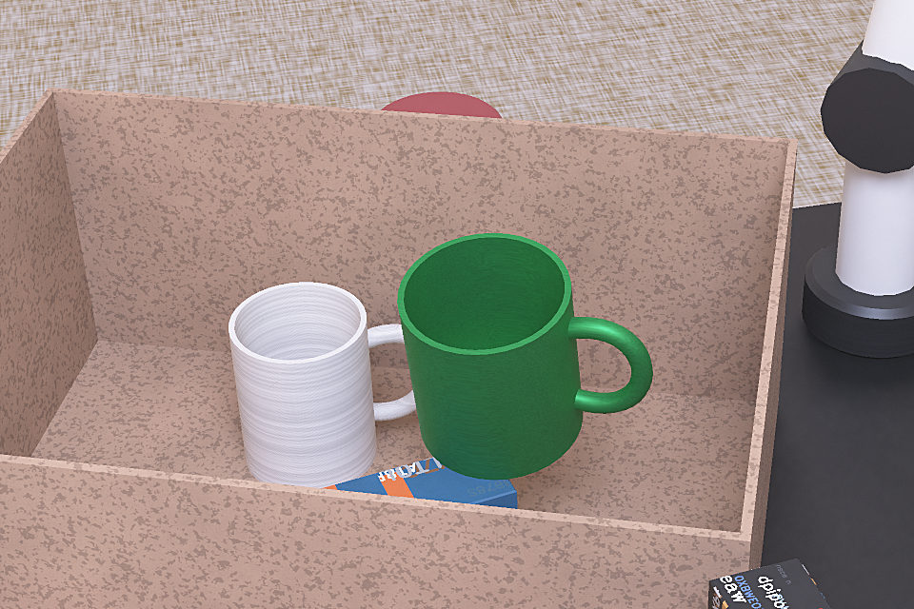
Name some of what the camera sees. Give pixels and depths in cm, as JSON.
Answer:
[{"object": "mug", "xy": [311, 397], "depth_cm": 99.1}]

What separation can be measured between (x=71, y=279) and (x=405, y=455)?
0.217 meters

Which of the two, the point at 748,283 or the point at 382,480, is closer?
the point at 382,480

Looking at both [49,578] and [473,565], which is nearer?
[473,565]

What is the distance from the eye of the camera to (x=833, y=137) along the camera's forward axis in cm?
104.4

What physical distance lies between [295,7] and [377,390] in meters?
2.495

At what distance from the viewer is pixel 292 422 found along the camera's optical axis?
1.000m

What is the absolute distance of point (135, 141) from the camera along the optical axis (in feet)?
3.470

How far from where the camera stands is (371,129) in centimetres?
102.3

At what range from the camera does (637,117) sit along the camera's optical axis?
3.148 metres

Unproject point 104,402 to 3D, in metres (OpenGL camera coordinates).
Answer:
(-0.198, -0.055, -1.098)

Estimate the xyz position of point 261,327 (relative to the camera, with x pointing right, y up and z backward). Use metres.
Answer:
(-0.104, -0.012, -1.038)

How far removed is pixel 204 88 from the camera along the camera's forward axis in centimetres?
328.2

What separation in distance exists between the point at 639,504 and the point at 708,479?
4.2 cm

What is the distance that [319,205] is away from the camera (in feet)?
3.471

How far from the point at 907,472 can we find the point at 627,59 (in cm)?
233.3

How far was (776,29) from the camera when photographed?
3371mm

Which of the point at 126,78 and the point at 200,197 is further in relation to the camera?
the point at 126,78
